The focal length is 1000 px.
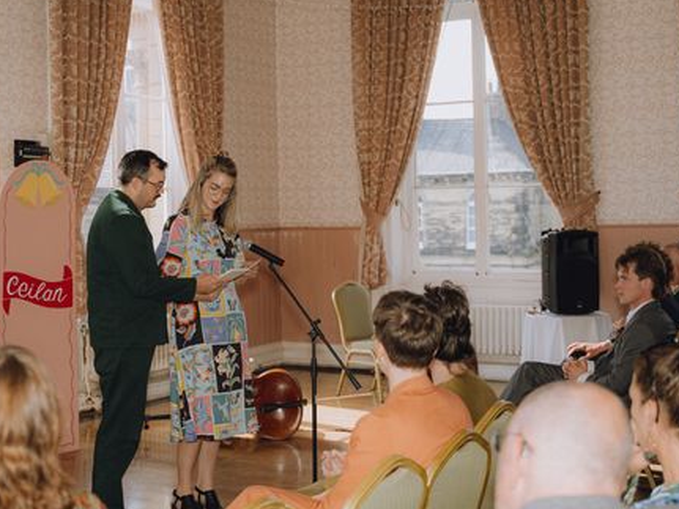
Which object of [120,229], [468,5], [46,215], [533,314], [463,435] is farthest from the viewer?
[468,5]

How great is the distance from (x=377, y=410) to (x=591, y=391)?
1.14 metres

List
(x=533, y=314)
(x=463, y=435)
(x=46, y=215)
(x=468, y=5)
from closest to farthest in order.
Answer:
1. (x=463, y=435)
2. (x=46, y=215)
3. (x=533, y=314)
4. (x=468, y=5)

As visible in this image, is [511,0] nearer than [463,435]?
No

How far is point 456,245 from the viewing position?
8.72 metres

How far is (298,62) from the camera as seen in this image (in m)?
9.07

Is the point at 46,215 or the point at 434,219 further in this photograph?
the point at 434,219

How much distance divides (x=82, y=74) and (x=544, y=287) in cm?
352

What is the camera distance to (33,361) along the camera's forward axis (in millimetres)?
1711

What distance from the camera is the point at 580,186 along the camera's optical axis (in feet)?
26.0

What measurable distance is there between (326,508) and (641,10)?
6270 millimetres

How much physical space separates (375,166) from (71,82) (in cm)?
298

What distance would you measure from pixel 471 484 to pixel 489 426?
24 cm

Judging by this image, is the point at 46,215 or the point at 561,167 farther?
the point at 561,167

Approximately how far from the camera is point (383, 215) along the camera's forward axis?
28.5 feet

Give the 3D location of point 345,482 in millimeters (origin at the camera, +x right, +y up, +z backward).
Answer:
(16, -579, -2576)

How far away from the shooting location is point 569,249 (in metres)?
6.93

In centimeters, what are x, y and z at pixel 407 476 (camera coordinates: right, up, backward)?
(15, -49, -224)

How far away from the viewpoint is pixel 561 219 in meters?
8.15

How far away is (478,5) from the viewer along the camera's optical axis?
8.30m

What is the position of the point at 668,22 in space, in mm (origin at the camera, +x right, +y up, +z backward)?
(2556, 1797, -7710)

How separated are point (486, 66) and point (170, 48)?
105 inches

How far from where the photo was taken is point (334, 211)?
905 centimetres
